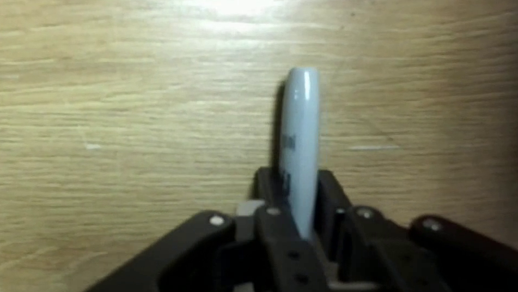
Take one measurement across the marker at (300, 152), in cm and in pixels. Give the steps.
True span ≈ 1.5 cm
Endpoints: (279, 151), (317, 153)
Span in the image = √((317 − 279)² + (153 − 151)²) = 38 px
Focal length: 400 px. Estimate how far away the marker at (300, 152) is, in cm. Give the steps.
Distance = focal length × true span / span in the image = 400 × 1.5 / 38 = 15.8 cm
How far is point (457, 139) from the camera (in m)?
0.18
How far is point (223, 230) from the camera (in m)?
0.12
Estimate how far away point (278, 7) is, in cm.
17.1
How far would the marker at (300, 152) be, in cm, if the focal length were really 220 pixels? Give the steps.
Distance = focal length × true span / span in the image = 220 × 1.5 / 38 = 8.7 cm
